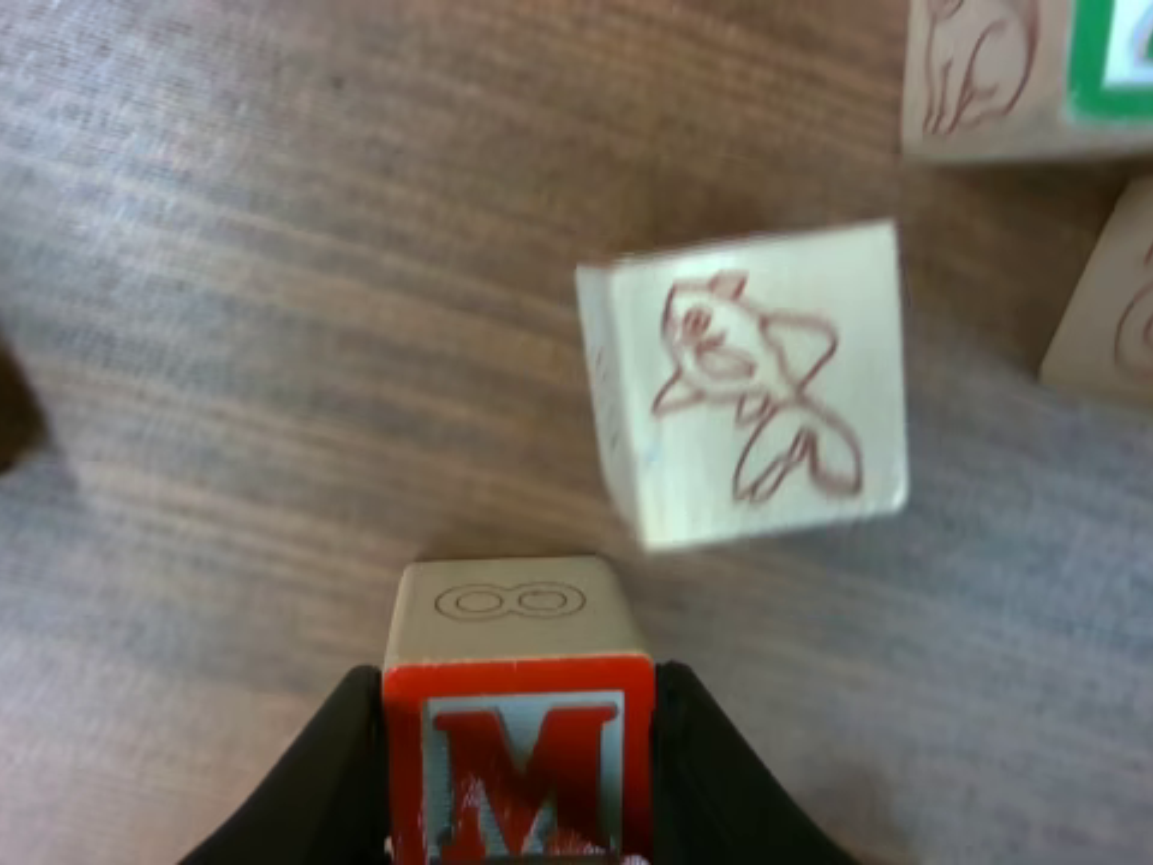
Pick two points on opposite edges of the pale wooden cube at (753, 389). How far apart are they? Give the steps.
Real size ~ 3.1 cm
Endpoints: (734, 244), (773, 532)
Size in the image = sqrt((773 - 734)**2 + (532 - 244)**2) = 291 px
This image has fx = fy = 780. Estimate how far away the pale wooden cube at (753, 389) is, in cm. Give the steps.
Depth = focal length * real size / size in the image = 780 * 3.1 / 291 = 8.3 cm
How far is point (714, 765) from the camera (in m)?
0.069
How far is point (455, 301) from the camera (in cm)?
10.9
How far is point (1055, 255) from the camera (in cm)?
10.9
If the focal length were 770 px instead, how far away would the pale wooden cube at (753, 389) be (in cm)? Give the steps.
Depth = focal length * real size / size in the image = 770 * 3.1 / 291 = 8.2 cm
